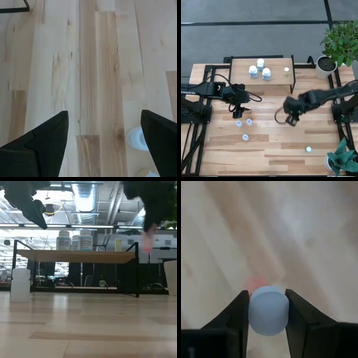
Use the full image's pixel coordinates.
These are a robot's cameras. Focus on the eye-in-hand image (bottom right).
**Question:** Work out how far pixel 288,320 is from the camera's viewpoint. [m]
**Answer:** In camera coordinates, pixel 288,320 has a depth of 0.080m.

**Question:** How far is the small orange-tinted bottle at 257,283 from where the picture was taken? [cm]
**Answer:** The small orange-tinted bottle at 257,283 has a depth from the camera of 25.8cm.

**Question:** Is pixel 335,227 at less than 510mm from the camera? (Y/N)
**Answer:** Y

